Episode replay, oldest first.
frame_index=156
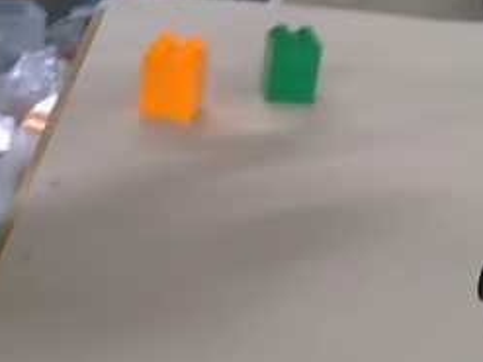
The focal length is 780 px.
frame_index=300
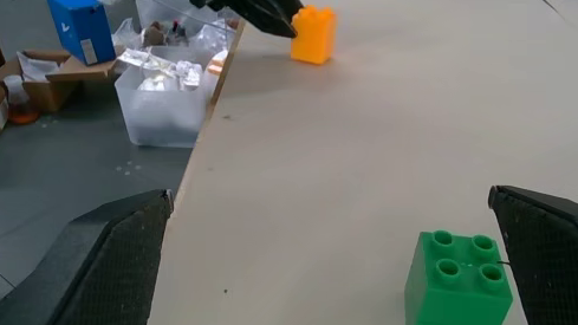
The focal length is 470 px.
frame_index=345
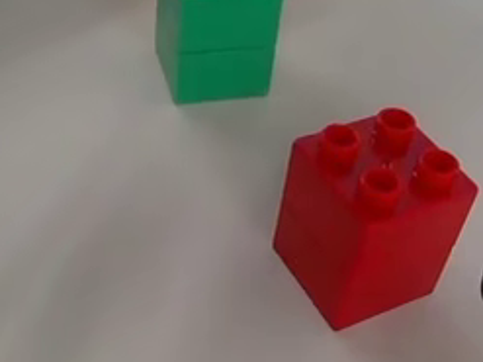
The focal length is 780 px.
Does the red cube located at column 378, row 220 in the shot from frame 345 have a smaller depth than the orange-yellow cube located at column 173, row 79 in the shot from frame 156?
Yes.

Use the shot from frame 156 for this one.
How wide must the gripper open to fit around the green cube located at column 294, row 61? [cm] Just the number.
3

